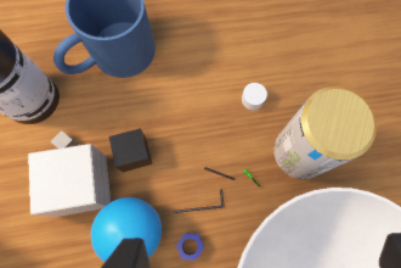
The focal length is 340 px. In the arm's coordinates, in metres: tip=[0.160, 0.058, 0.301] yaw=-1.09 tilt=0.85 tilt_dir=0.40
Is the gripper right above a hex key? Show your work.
Hex key: at (202, 208)
Spot straight below the gripper: (219, 234)
Gap right in the picture ≈ -0.019 m
Gap up in the picture ≈ 0.028 m
Picture right, in the arm's axes = (cos(yaw), sin(yaw)) = (cos(-1.09), sin(-1.09)) = (0.462, -0.887)
Picture up, in the arm's axes = (-sin(yaw), cos(yaw)) = (0.887, 0.462)
Move = gap right · picture right + gap up · picture up = -0.019 · (0.462, -0.887) + 0.028 · (0.887, 0.462) = (0.016, 0.030) m
New position = tip + move = (0.160, 0.058) + (0.016, 0.030) = (0.176, 0.088) m
Distance to move = √(0.016² + 0.030²) = 0.034 m
Lined up (within 0.02 m)? 0.034 ≥ 0.02, so no
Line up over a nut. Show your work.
Nut: at (181, 246)
Spot straight below the gripper: (219, 234)
Gap right in the picture ≈ -0.041 m
Gap up in the picture ≈ -0.011 m
Picture right, in the arm's axes = (cos(yaw), sin(yaw)) = (cos(-1.09), sin(-1.09)) = (0.462, -0.887)
Picture up, in the arm's axes = (-sin(yaw), cos(yaw)) = (0.887, 0.462)
Move = gap right · picture right + gap up · picture up = -0.041 · (0.462, -0.887) + (-0.011) · (0.887, 0.462) = (-0.029, 0.031) m
New position = tip + move = (0.160, 0.058) + (-0.029, 0.031) = (0.131, 0.089) m
Distance to move = √((-0.029)² + 0.031²) = 0.042 m
Lined up to begin with (within 0.02 m)? 0.042 ≥ 0.02, so no
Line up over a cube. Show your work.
Cube: at (130, 150)
Spot straight below the gripper: (219, 234)
Gap right in the picture ≈ -0.094 m
Gap up in the picture ≈ 0.087 m
Picture right, in the arm's axes = (cos(yaw), sin(yaw)) = (cos(-1.09), sin(-1.09)) = (0.462, -0.887)
Picture up, in the arm's axes = (-sin(yaw), cos(yaw)) = (0.887, 0.462)
Move = gap right · picture right + gap up · picture up = -0.094 · (0.462, -0.887) + 0.087 · (0.887, 0.462) = (0.034, 0.124) m
New position = tip + move = (0.160, 0.058) + (0.034, 0.124) = (0.194, 0.182) m
Distance to move = √(0.034² + 0.124²) = 0.129 m
Lined up to begin with (within 0.02 m)? 0.129 ≥ 0.02, so no
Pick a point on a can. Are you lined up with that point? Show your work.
Can: at (326, 133)
Spot straight below the gripper: (219, 234)
Gap right in the picture ≈ 0.084 m
Gap up in the picture ≈ 0.081 m
Picture right, in the arm's axes = (cos(yaw), sin(yaw)) = (cos(-1.09), sin(-1.09)) = (0.462, -0.887)
Picture up, in the arm's axes = (-sin(yaw), cos(yaw)) = (0.887, 0.462)
Move = gap right · picture right + gap up · picture up = 0.084 · (0.462, -0.887) + 0.081 · (0.887, 0.462) = (0.111, -0.037) m
New position = tip + move = (0.160, 0.058) + (0.111, -0.037) = (0.271, 0.021) m
Distance to move = √(0.111² + (-0.037)²) = 0.117 m
Lined up (within 0.02 m)? 0.117 ≥ 0.02, so no
